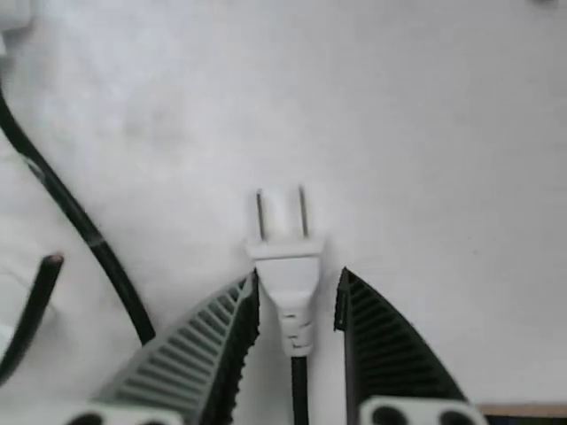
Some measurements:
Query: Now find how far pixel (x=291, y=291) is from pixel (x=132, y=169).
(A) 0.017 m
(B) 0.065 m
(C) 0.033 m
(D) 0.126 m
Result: B
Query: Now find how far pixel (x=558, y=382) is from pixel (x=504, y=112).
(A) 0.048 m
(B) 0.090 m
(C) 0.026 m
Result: B
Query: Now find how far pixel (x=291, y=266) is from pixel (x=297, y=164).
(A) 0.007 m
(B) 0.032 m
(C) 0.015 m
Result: B
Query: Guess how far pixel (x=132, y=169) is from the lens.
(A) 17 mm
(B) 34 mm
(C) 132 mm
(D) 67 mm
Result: C
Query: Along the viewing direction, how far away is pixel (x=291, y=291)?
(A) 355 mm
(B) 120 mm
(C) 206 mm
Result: B
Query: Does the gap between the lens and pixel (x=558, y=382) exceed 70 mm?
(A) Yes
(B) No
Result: A
